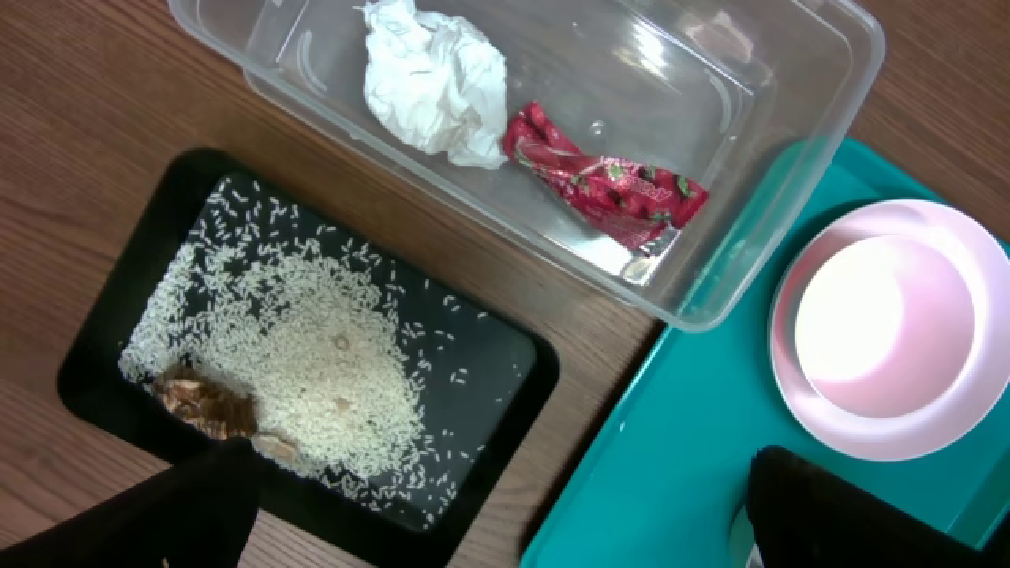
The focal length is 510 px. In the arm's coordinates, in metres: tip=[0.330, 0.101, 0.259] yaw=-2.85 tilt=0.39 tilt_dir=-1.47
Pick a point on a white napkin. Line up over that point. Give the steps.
White napkin: pixel (436, 63)
Spot straight below the gripper: (475, 305)
Gap right in the picture ~ -0.025 m
Gap up in the picture ~ 0.150 m
Picture right, in the arm's axes = (cos(yaw), sin(yaw)) = (cos(-2.85), sin(-2.85)) = (-0.958, -0.287)
Picture up, in the arm's axes = (-sin(yaw), cos(yaw)) = (0.287, -0.958)
Move = gap right * picture right + gap up * picture up = -0.025 * (-0.958, -0.287) + 0.150 * (0.287, -0.958) = (0.067, -0.137) m
New position = tip + move = (0.330, 0.101) + (0.067, -0.137) = (0.397, -0.036) m
Length of the move = sqrt(0.067**2 + (-0.137)**2) = 0.153 m
Lined up before the move (within 0.02 m)? 0.153 >= 0.02, so no
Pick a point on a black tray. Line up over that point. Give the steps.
Black tray: pixel (485, 411)
Spot straight below the gripper: (475, 305)
Gap right in the picture ~ 0.009 m
Gap up in the picture ~ -0.076 m
Picture right, in the arm's axes = (cos(yaw), sin(yaw)) = (cos(-2.85), sin(-2.85)) = (-0.958, -0.287)
Picture up, in the arm's axes = (-sin(yaw), cos(yaw)) = (0.287, -0.958)
Move = gap right * picture right + gap up * picture up = 0.009 * (-0.958, -0.287) + (-0.076) * (0.287, -0.958) = (-0.030, 0.070) m
New position = tip + move = (0.330, 0.101) + (-0.030, 0.070) = (0.300, 0.171) m
Length of the move = sqrt((-0.030)**2 + 0.070**2) = 0.076 m
Lined up before the move (within 0.02 m)? 0.076 >= 0.02, so no
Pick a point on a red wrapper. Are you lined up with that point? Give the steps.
Red wrapper: pixel (633, 198)
Spot straight below the gripper: (475, 305)
Gap right in the picture ~ 0.093 m
Gap up in the picture ~ 0.071 m
Picture right, in the arm's axes = (cos(yaw), sin(yaw)) = (cos(-2.85), sin(-2.85)) = (-0.958, -0.287)
Picture up, in the arm's axes = (-sin(yaw), cos(yaw)) = (0.287, -0.958)
Move = gap right * picture right + gap up * picture up = 0.093 * (-0.958, -0.287) + 0.071 * (0.287, -0.958) = (-0.069, -0.095) m
New position = tip + move = (0.330, 0.101) + (-0.069, -0.095) = (0.261, 0.006) m
Length of the move = sqrt((-0.069)**2 + (-0.095)**2) = 0.117 m
Lined up (within 0.02 m)? 0.117 >= 0.02, so no
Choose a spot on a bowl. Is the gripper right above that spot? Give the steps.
Bowl: pixel (889, 407)
Spot straight below the gripper: (475, 305)
Gap right in the picture ~ 0.297 m
Gap up in the picture ~ -0.070 m
Picture right, in the arm's axes = (cos(yaw), sin(yaw)) = (cos(-2.85), sin(-2.85)) = (-0.958, -0.287)
Picture up, in the arm's axes = (-sin(yaw), cos(yaw)) = (0.287, -0.958)
Move = gap right * picture right + gap up * picture up = 0.297 * (-0.958, -0.287) + (-0.070) * (0.287, -0.958) = (-0.305, -0.018) m
New position = tip + move = (0.330, 0.101) + (-0.305, -0.018) = (0.025, 0.083) m
Length of the move = sqrt((-0.305)**2 + (-0.018)**2) = 0.306 m
Lined up (within 0.02 m)? 0.306 >= 0.02, so no
